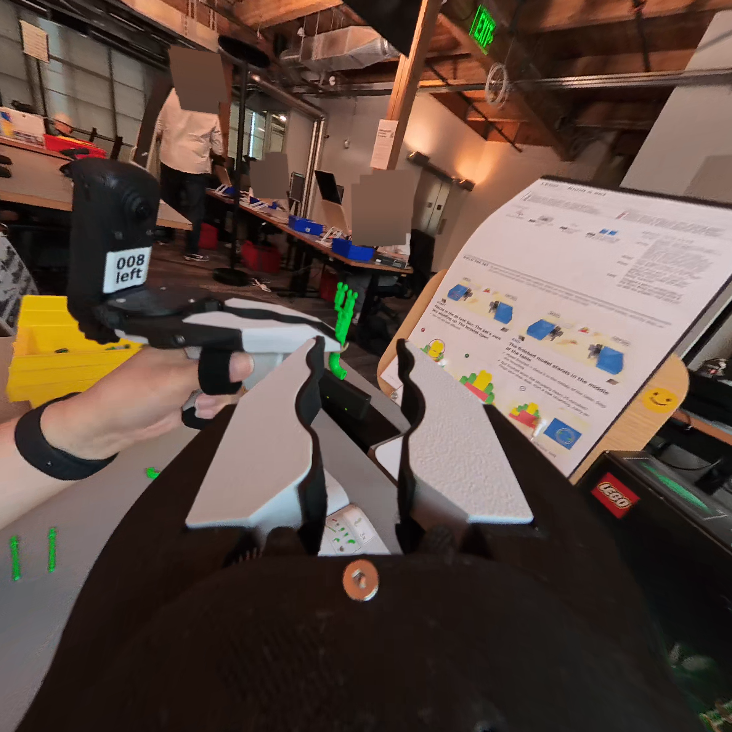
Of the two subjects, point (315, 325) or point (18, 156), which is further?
point (18, 156)

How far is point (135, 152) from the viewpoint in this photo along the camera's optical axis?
1714 mm

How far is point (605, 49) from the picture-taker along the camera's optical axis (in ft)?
12.022

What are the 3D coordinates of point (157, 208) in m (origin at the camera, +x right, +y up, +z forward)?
(-0.145, 0.109, 0.214)

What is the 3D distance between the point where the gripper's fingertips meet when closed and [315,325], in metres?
0.082

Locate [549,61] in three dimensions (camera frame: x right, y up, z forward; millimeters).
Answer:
(2417, 4016, 4052)

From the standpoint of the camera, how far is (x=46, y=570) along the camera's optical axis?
0.295 metres

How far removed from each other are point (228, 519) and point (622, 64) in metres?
6.013

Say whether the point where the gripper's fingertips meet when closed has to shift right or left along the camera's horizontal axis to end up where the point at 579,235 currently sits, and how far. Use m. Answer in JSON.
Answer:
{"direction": "right", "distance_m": 0.280}

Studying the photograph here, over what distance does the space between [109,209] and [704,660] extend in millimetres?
452

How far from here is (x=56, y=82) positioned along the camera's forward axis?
475.5cm

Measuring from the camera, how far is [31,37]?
3912 millimetres

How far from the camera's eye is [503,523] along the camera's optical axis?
0.062 metres

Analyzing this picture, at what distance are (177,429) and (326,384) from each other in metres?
0.277

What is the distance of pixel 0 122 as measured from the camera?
261.9 cm

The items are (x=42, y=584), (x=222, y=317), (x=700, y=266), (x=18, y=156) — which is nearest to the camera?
(x=222, y=317)

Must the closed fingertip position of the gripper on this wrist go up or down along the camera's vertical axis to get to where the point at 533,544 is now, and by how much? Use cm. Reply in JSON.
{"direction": "down", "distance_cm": 4.7}

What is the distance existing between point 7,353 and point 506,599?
802 mm

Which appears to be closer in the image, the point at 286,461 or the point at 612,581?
the point at 612,581

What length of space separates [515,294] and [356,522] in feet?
1.232

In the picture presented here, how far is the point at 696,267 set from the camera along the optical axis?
1.060 feet

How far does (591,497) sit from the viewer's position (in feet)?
0.842

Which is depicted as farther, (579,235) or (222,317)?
(579,235)

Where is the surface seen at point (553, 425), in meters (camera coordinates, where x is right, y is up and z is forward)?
(0.220, -0.070, 0.361)

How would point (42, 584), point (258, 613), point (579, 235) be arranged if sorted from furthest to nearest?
point (579, 235) > point (42, 584) > point (258, 613)

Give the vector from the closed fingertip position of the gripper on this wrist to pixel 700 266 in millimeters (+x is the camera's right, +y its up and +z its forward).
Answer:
(352, 91, 169)

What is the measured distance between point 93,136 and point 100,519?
271.54 inches
